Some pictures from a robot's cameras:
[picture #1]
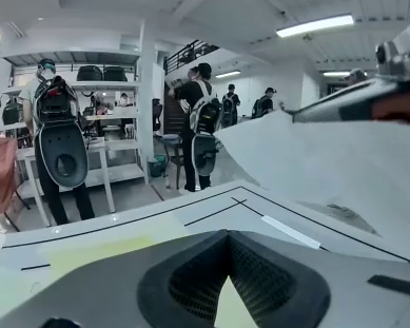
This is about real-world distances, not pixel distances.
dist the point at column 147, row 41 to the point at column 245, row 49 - 2.26 meters
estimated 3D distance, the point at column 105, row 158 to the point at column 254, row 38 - 3.61 meters
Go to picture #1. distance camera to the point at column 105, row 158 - 1.46 meters
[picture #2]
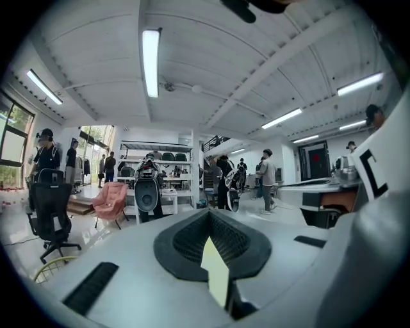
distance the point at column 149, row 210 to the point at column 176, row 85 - 2.20 meters
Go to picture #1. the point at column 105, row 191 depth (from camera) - 2.01 meters
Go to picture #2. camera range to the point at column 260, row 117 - 2.62 meters
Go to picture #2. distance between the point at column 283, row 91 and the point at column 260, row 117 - 1.15 meters
